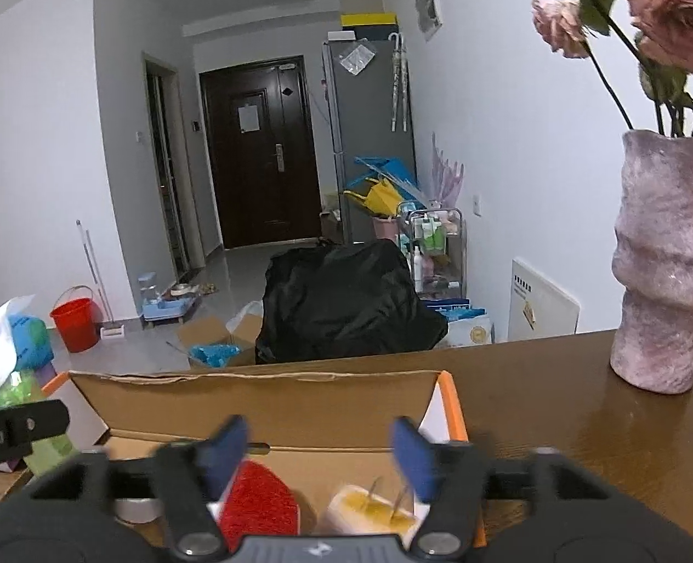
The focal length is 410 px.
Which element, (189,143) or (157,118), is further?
(189,143)

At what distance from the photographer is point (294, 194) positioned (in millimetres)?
4467

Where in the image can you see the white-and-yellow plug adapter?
(375, 508)

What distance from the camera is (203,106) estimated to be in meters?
4.084

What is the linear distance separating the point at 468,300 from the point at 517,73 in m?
1.056

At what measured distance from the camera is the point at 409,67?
2.451m

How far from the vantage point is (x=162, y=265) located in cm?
302.1

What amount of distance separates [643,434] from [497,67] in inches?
50.91

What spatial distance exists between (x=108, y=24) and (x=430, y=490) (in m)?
3.210

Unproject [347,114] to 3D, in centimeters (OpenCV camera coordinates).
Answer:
(2.1, -114.8, 263.6)

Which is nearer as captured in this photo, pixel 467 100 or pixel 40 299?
pixel 467 100

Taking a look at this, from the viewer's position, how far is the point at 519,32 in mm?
971

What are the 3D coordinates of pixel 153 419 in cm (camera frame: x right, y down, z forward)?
(-16.4, 11.5, 30.6)

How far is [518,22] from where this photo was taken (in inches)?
37.73

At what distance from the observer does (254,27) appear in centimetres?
381.7

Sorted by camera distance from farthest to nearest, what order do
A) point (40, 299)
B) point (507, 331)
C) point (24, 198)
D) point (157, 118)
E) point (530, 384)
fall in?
point (157, 118)
point (40, 299)
point (24, 198)
point (507, 331)
point (530, 384)

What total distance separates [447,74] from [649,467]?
1.900 metres

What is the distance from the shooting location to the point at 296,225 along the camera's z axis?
179.91 inches

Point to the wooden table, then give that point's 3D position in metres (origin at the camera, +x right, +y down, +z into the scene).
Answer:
[567, 387], at (0.214, 0.096, 0.341)
